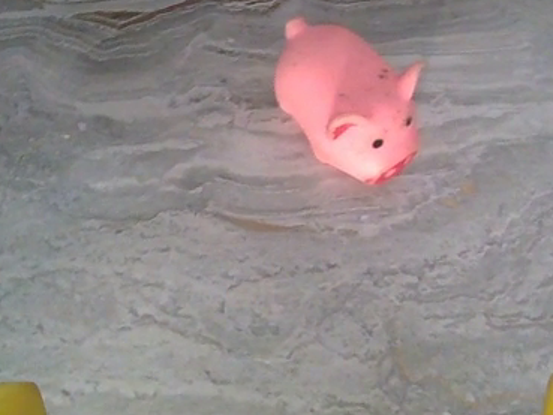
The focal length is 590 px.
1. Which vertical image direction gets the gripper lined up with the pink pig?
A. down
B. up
B.
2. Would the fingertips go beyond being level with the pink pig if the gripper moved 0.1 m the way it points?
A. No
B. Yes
B.
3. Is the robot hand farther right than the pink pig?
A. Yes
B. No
B.
